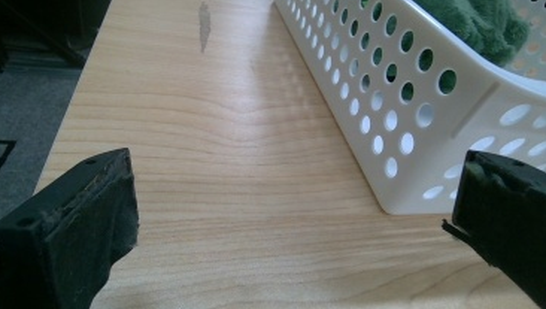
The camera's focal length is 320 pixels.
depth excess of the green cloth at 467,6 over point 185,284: 0.10 m
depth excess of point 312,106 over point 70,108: 0.05 m
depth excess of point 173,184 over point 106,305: 0.04 m
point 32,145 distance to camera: 0.92 m
